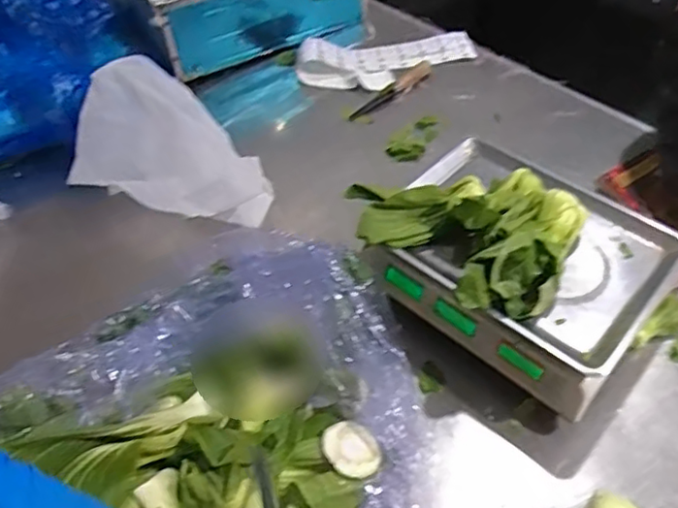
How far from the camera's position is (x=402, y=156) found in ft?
3.44

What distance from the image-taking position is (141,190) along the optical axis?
985 mm

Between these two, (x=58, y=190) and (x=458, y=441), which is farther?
(x=58, y=190)

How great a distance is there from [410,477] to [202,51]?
0.88m

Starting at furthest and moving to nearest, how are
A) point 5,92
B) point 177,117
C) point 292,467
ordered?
1. point 5,92
2. point 177,117
3. point 292,467

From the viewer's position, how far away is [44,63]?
3.664ft

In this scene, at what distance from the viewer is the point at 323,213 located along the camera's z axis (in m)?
1.01

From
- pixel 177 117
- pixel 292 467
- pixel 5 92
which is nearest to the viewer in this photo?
pixel 292 467

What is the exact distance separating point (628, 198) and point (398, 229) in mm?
355

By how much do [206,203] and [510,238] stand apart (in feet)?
1.66

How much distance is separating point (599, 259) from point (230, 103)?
0.77m

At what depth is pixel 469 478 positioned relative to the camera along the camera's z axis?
677 mm

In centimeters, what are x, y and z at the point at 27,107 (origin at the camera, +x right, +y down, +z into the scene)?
(-49.9, -23.9, 107.0)

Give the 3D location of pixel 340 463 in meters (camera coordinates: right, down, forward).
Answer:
(0.004, 0.220, 0.672)

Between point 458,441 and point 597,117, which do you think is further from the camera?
point 597,117

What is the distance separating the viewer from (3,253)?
0.99 meters

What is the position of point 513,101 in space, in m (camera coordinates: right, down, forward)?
(0.314, -0.275, 1.089)

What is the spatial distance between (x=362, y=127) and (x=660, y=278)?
0.61 m

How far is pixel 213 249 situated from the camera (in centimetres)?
88.0

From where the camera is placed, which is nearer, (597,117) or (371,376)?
(371,376)

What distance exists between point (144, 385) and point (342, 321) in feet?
0.72

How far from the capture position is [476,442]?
0.71 meters

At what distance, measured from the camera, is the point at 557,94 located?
1.07m
